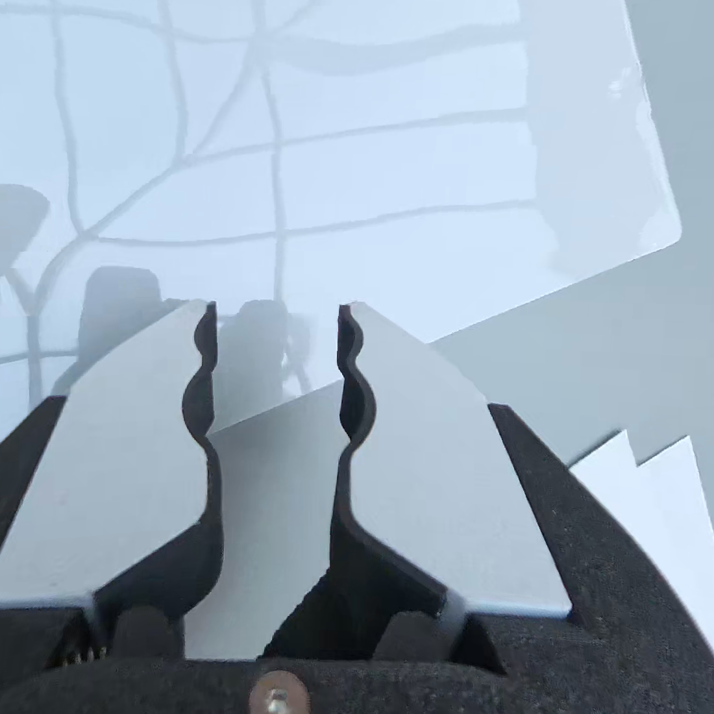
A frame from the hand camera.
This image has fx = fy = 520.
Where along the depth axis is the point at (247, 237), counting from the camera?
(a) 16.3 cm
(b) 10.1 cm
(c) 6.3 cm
a
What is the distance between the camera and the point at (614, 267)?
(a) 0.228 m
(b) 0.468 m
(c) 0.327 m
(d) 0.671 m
a
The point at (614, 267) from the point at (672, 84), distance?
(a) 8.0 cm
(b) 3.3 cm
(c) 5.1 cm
a
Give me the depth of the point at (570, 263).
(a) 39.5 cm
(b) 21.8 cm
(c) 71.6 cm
b
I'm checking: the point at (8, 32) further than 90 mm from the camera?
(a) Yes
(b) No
a
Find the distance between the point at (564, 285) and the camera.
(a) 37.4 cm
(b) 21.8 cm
b
